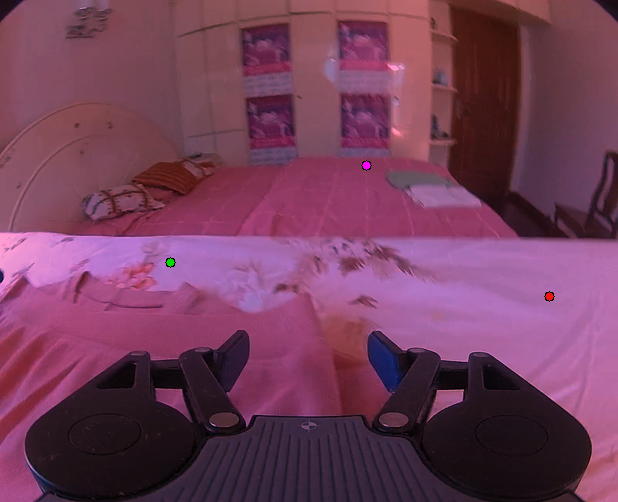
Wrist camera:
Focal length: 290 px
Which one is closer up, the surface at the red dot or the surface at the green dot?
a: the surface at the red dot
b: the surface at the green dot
a
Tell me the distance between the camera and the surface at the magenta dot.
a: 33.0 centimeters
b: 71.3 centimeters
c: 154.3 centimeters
c
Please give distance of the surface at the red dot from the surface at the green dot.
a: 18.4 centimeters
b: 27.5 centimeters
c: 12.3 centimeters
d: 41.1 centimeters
d
